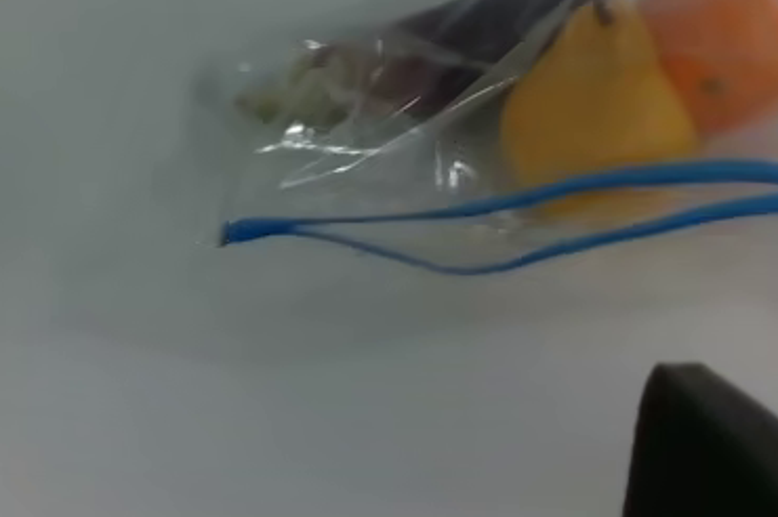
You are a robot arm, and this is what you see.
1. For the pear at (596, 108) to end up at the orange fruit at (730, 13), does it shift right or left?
right
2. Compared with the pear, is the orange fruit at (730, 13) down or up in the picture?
up
